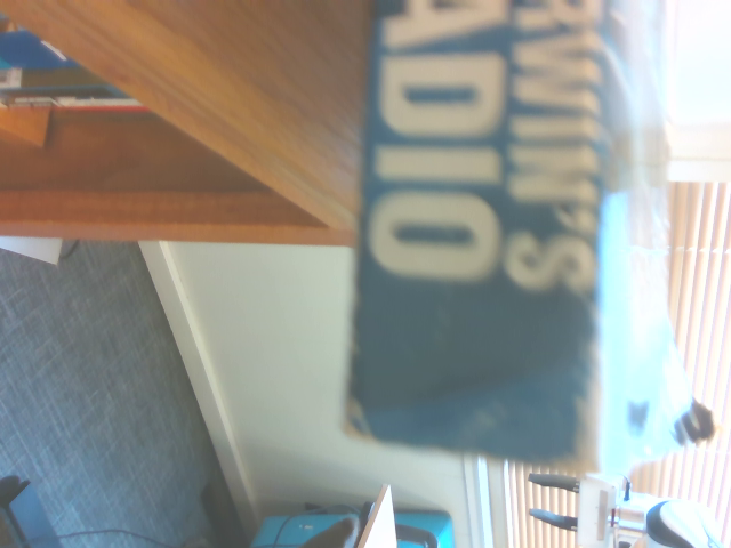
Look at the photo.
Need depth of the spot at (222, 361) from the camera.
1.7 m.
Work out how far the spot at (280, 413) is from the camera's viewpoint.
1.7 m.
From this vantage point, how far off is the spot at (32, 493)?
1.3 m.
Identify whichever of the spot at (70, 419) and the spot at (300, 435) lies farther from the camera.
The spot at (300, 435).
From the camera, how far is the spot at (145, 291)?
1.6 m.
What's the distance from my viewpoint to the spot at (238, 383)?
1.7 m.
